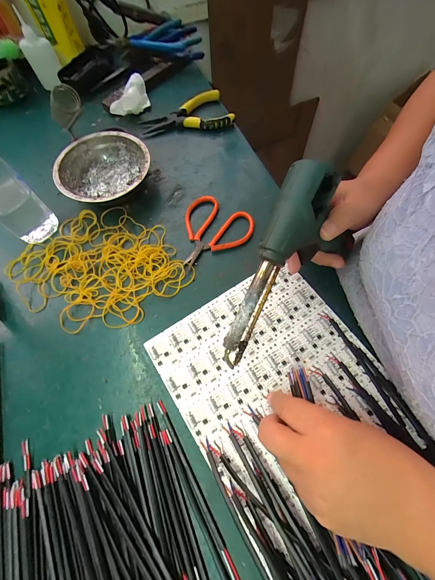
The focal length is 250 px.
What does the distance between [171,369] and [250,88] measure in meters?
0.705

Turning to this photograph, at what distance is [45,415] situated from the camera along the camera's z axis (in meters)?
0.251

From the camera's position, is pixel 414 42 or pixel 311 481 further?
pixel 414 42

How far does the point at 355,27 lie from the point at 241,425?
909 mm

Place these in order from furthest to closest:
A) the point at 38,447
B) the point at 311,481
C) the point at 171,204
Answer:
the point at 171,204 > the point at 38,447 > the point at 311,481

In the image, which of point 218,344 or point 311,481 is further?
point 218,344

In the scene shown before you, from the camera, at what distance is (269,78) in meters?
0.621

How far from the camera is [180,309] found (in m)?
0.296

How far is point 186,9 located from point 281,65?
11.30 inches

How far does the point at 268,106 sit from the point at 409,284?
768 mm

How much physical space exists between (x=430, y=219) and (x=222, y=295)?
0.201 meters

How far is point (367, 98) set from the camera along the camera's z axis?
2.538 feet

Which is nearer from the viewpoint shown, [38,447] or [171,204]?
[38,447]

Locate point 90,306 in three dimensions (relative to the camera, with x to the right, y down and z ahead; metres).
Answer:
(-0.155, 0.020, 0.299)

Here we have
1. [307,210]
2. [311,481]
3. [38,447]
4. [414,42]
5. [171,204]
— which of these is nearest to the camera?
[311,481]

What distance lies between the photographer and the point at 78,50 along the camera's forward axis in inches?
17.32

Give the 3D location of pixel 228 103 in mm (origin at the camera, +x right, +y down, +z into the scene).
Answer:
(30, -487, 642)

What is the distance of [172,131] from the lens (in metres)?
0.397

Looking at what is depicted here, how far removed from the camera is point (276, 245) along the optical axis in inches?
7.95

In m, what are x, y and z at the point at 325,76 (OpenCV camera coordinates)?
(0.286, -0.568, 0.655)

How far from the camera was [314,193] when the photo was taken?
19.4 cm

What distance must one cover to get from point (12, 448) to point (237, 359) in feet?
0.773

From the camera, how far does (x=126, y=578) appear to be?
0.199 meters
